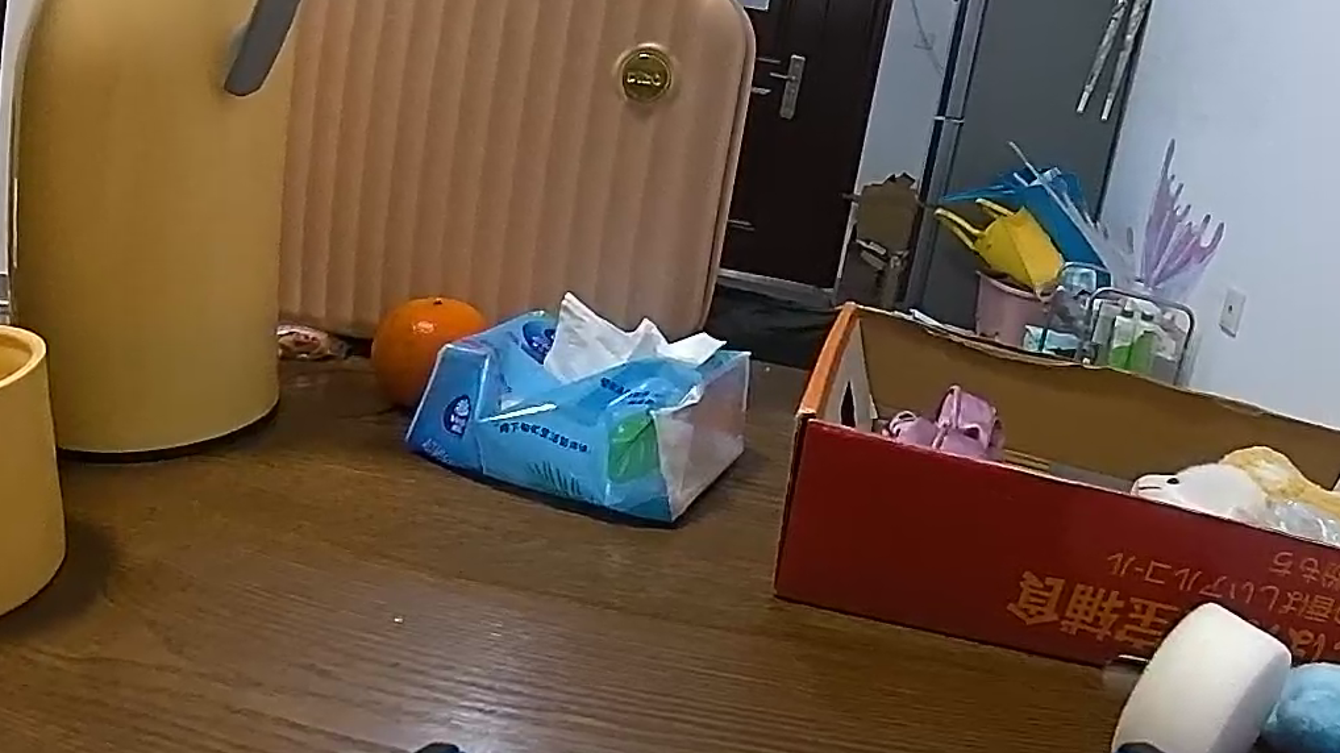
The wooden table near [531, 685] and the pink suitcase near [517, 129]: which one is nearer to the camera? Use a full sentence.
Of the wooden table near [531, 685] and the pink suitcase near [517, 129], nearest the camera position is the wooden table.
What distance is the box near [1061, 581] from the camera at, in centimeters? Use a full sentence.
The distance between the lens and the box near [1061, 581] is 35.0 cm.
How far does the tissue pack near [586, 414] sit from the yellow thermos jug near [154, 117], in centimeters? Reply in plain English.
Straight-line distance, the yellow thermos jug near [154, 117] to the tissue pack near [586, 414]: 22.7 cm.
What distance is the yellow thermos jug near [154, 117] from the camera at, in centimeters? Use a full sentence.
The depth of the yellow thermos jug near [154, 117] is 31.2 cm.
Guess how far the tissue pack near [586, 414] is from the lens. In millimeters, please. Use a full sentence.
Along the camera's viewing axis, the tissue pack near [586, 414] is 404 mm out.
